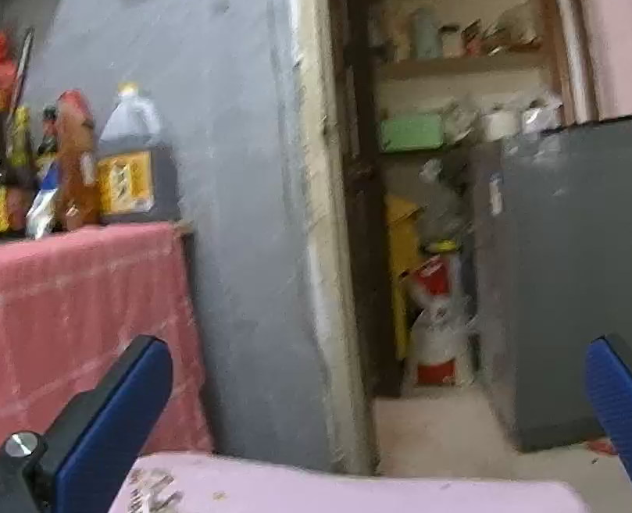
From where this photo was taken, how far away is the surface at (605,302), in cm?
102.8 centimeters.
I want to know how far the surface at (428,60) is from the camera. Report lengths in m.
1.871 meters.
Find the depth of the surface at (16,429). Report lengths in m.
0.397 meters.
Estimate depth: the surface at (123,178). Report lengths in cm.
75.3 centimeters.
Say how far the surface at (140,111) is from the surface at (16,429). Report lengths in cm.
56.2 centimeters.
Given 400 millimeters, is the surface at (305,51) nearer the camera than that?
No.
